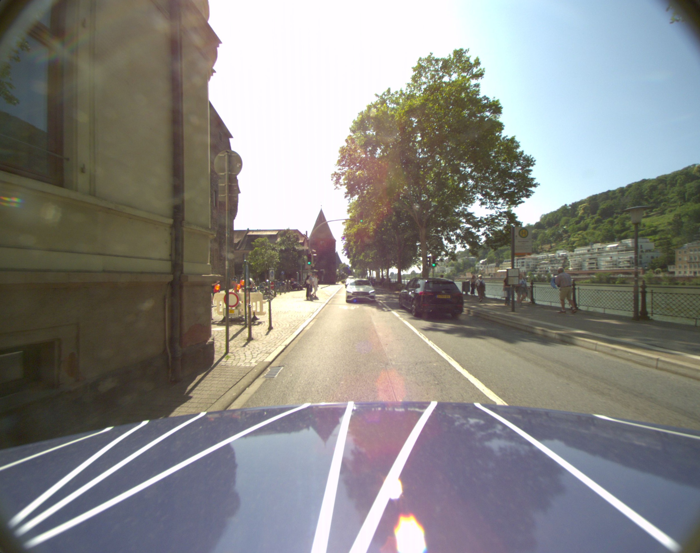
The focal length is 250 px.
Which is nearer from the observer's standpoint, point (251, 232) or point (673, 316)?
point (673, 316)

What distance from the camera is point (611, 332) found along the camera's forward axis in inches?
276

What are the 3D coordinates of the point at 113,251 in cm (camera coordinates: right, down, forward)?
(-281, -32, 291)

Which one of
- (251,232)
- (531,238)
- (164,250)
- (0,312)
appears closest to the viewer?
(0,312)

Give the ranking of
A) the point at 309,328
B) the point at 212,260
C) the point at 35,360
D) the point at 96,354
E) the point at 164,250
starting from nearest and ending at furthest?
the point at 35,360, the point at 96,354, the point at 164,250, the point at 309,328, the point at 212,260

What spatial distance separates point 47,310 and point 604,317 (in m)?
14.5

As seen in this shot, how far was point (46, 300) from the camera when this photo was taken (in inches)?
87.8

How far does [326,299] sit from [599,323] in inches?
526

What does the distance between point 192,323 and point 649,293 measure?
12.9 meters

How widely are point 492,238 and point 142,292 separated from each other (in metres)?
22.4

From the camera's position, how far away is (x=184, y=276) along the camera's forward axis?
3.79 metres

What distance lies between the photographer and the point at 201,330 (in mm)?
4100

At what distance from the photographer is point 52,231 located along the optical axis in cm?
236

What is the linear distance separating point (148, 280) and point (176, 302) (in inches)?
19.1

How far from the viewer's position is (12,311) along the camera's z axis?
83.1 inches

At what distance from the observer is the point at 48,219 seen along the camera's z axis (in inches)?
91.4

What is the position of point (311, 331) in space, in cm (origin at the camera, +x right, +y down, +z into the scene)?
(-124, 164, 764)

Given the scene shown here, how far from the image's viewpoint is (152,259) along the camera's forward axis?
11.2ft

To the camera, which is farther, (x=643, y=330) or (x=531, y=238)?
(x=531, y=238)

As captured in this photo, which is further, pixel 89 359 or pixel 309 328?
pixel 309 328

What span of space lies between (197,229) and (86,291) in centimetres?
180

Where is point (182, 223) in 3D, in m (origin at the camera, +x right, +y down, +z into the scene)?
(-2.58, -0.85, 3.76)

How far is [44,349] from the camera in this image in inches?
90.5
